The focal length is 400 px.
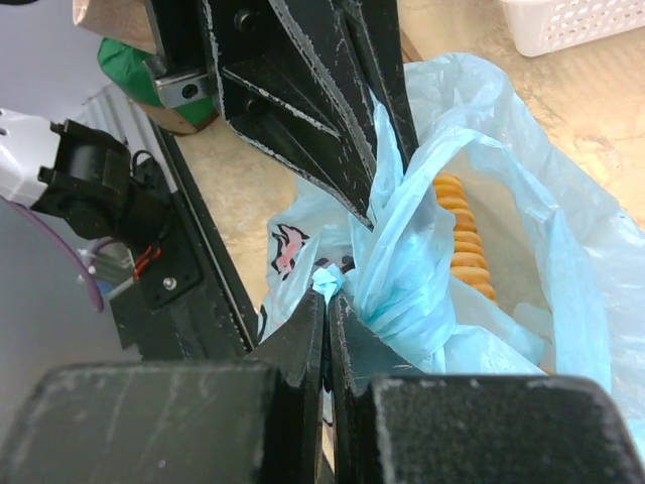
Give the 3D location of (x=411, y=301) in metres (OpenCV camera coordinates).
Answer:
(0.026, 0.017, 0.129)

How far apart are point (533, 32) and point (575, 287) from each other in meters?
0.287

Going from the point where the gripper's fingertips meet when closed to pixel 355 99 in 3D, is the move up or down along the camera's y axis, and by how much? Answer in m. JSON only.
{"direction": "up", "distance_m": 0.058}

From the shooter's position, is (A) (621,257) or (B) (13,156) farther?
(B) (13,156)

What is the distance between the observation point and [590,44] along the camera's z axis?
14.99 inches

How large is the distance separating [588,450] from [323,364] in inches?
2.54

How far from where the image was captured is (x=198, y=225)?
457mm

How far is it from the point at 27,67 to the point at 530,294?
68.4 cm

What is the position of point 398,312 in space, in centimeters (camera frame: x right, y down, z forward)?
(2.2, 2.1, 12.9)

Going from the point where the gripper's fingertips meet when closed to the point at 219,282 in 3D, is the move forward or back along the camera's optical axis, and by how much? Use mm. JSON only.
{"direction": "forward", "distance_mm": 270}

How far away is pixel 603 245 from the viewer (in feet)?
0.645

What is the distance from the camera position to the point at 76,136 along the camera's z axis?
0.342 m

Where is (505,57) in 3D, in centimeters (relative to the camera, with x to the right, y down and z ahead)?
(18.1, -19.7, 40.6)

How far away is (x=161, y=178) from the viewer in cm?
49.2

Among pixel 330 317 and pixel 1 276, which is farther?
pixel 1 276

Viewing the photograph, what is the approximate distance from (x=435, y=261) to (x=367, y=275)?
0.025m

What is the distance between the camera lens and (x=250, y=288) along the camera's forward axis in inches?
16.08

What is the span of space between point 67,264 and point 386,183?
0.524 meters

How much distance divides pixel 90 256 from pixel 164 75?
0.430 m

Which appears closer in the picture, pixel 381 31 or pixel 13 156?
pixel 381 31

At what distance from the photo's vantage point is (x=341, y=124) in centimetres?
11.5

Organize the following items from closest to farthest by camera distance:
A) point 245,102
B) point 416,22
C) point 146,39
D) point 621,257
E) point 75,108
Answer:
point 245,102
point 621,257
point 146,39
point 416,22
point 75,108

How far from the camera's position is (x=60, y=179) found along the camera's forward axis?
0.323 m

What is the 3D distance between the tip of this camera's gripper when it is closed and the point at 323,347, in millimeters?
56

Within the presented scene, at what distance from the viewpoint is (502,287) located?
1.083 ft

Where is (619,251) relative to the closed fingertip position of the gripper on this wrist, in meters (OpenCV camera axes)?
(0.145, -0.016, 0.046)

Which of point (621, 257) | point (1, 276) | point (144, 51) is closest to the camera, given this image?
point (621, 257)
